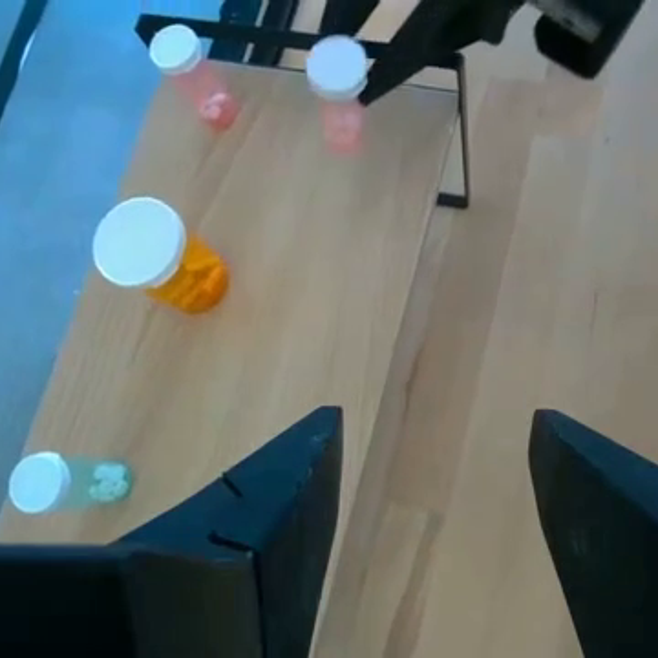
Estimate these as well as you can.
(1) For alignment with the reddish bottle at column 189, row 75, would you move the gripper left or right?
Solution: Left.
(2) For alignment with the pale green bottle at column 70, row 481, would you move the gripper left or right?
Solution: Left.
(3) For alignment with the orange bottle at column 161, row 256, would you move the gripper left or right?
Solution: Left.
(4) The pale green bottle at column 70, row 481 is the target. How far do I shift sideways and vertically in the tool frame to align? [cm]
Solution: 16.0cm to the left; 10.5cm down.
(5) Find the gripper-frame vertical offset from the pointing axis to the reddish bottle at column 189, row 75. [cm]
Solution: 7.9cm up.
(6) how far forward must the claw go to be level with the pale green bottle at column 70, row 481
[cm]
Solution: 14.1cm.
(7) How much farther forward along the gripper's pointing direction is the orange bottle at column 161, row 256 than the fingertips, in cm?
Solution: 18.2cm.
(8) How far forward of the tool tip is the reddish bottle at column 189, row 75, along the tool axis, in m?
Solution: 0.261m.
